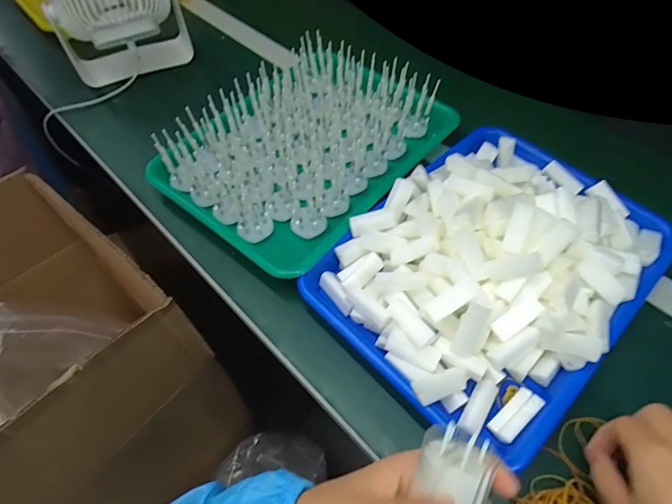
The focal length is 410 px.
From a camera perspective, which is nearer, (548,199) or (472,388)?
(472,388)

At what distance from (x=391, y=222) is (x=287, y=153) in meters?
0.153

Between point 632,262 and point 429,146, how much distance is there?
24.5 cm

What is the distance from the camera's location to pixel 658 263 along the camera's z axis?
39.4 cm

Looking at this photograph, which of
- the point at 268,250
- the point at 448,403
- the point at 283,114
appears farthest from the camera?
the point at 283,114

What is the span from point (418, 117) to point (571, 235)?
25.1 cm

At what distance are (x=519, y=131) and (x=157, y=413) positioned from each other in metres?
0.813

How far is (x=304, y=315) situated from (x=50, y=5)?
0.516m

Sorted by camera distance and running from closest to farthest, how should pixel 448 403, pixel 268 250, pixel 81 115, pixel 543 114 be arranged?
pixel 448 403, pixel 268 250, pixel 81 115, pixel 543 114

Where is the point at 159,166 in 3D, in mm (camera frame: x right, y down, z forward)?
(-208, -100, 476)

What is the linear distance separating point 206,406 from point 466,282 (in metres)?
0.526

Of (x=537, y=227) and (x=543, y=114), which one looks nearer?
(x=537, y=227)

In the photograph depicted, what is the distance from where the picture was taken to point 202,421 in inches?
27.48

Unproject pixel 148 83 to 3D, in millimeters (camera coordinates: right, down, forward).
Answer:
(-281, -254, 610)

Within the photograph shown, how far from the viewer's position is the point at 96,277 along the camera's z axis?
0.778 metres

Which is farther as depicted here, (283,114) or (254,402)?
(254,402)

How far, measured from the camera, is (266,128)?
1.638 ft

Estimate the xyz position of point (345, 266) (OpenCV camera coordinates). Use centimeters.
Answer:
(0.9, 1.5, 40.5)

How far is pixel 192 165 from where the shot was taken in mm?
466

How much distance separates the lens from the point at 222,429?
75.7 centimetres

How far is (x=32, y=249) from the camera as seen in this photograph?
0.697 meters

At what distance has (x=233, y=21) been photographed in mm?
789

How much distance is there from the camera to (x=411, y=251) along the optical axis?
391 mm
